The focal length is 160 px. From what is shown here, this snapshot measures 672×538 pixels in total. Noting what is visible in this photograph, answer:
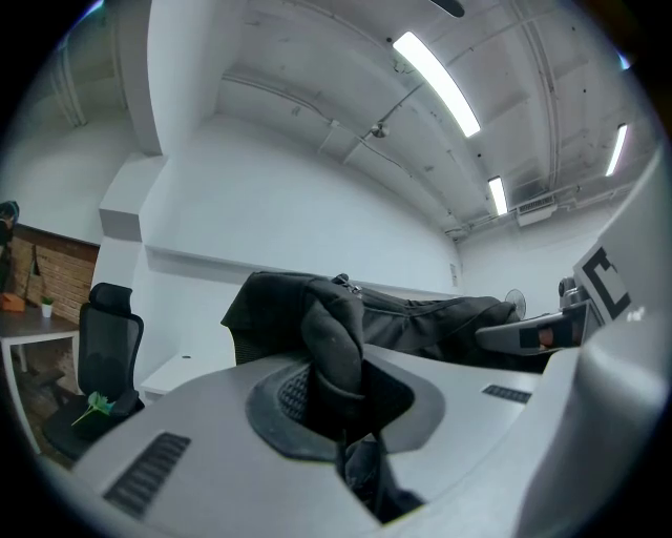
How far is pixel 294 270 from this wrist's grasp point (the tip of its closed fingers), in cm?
114.7

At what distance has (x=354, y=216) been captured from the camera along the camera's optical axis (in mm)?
1704

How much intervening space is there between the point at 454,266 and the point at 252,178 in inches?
163.59

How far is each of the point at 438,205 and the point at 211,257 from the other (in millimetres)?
3240

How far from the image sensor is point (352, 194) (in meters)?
1.777

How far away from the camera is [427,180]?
222.4 cm

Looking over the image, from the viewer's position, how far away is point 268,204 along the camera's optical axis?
1199 mm

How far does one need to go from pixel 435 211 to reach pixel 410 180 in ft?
3.420

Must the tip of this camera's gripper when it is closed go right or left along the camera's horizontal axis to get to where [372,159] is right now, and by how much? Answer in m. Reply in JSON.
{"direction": "right", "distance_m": 0.464}

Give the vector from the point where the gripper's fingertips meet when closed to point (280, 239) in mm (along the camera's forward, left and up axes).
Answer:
(1092, 440, 279)

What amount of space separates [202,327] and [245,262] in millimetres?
557

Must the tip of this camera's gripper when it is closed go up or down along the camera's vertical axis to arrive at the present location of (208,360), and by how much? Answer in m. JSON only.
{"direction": "down", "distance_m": 0.594}

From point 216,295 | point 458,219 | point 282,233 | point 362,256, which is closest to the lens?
point 216,295

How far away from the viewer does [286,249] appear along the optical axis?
47.56 inches

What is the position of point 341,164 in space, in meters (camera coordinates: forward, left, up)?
(1.816, -0.079, 1.321)

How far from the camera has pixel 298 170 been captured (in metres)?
1.438

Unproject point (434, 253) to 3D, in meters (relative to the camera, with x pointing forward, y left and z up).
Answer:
(2.688, -1.849, 0.260)

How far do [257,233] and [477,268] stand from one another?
14.902 feet

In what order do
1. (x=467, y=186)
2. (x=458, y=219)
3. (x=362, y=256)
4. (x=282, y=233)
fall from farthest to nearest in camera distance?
(x=458, y=219), (x=467, y=186), (x=362, y=256), (x=282, y=233)

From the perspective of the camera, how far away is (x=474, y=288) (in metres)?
3.179

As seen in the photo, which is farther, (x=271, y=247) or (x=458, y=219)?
(x=458, y=219)

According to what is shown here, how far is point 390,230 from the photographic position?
2024 millimetres

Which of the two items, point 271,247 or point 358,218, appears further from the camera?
point 358,218

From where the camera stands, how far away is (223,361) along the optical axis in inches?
34.65

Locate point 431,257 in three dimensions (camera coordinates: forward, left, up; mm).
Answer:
(2573, -1701, 172)

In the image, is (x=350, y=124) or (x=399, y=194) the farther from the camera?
(x=399, y=194)

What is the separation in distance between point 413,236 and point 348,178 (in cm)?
135.7
